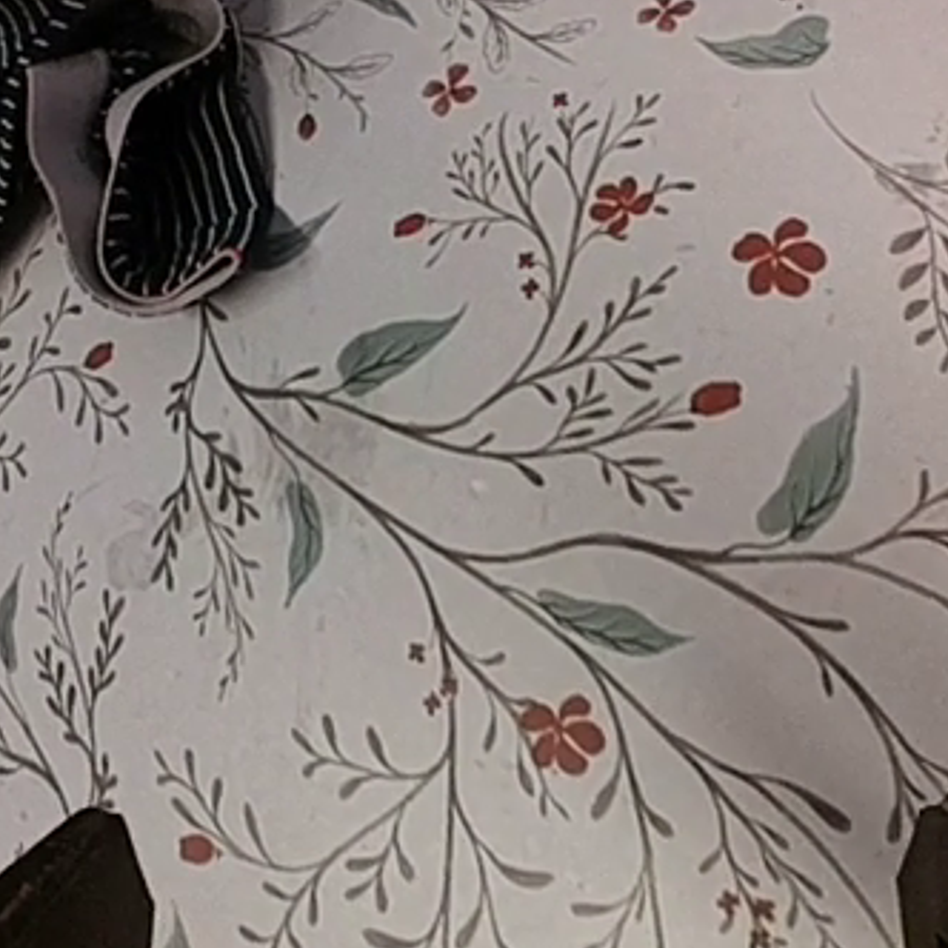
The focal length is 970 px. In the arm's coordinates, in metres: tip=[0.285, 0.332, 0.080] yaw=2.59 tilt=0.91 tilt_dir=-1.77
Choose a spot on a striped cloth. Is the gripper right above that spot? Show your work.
Striped cloth: pixel (61, 4)
Where the gripper would land: (690, 816)
Gap right in the image: about -0.140 m
Gap up in the image: about 0.198 m
Image right, in the arm's axes = (cos(yaw), sin(yaw)) = (cos(2.59), sin(2.59)) = (-0.852, 0.524)
Image up, in the arm's axes = (-sin(yaw), cos(yaw)) = (-0.524, -0.852)
Move = gap right * image right + gap up * image up = -0.140 * (-0.852, 0.524) + 0.198 * (-0.524, -0.852) = (0.016, -0.242) m
Goal = tip + move = (0.285, 0.332) + (0.016, -0.242) = (0.301, 0.090) m
Length of the move = sqrt(0.016^2 + (-0.242)^2) = 0.243 m
Lined up (within 0.02 m)? 0.243 >= 0.02, so no
